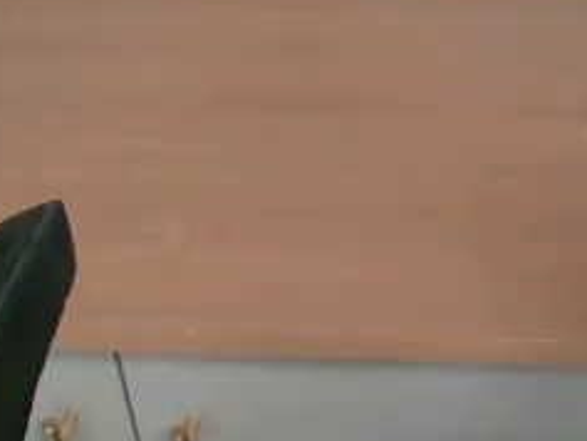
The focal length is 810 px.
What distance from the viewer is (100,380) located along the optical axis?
47.1cm

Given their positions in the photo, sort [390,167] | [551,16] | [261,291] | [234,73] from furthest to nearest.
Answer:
1. [551,16]
2. [234,73]
3. [390,167]
4. [261,291]

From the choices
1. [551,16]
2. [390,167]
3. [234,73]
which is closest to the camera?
[390,167]

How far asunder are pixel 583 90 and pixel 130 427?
0.432m

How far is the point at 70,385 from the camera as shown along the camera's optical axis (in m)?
0.477

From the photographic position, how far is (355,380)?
17.97 inches

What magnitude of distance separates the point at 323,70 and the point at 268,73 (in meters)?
0.045

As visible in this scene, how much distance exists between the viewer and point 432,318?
0.433 meters

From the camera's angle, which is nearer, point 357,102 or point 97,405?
point 97,405

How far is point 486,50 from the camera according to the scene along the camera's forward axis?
2.312 ft

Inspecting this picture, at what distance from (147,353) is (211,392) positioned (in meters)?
0.055

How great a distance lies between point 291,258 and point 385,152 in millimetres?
136

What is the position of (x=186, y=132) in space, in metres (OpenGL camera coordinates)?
(-0.078, 0.063, -0.599)

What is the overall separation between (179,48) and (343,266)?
330 mm

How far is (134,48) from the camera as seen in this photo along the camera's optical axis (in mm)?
718

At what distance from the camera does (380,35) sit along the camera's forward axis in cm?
73.2

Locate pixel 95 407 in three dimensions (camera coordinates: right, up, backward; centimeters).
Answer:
(-12.1, -11.5, -49.2)

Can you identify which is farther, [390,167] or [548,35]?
[548,35]

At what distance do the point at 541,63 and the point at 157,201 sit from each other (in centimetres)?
35.8

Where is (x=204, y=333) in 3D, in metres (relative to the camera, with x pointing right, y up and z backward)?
(-0.047, -0.060, -0.430)

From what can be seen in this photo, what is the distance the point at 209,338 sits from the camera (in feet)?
1.412

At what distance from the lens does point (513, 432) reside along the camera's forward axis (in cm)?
48.1

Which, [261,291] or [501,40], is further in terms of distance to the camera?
[501,40]
